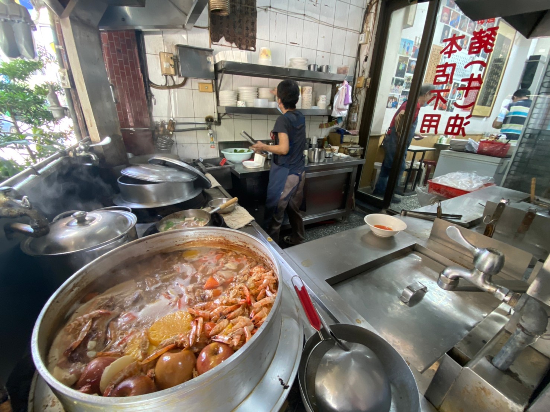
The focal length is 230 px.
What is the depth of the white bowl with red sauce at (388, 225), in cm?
160.5
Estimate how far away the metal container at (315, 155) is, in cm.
344.7
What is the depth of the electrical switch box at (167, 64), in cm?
277.0
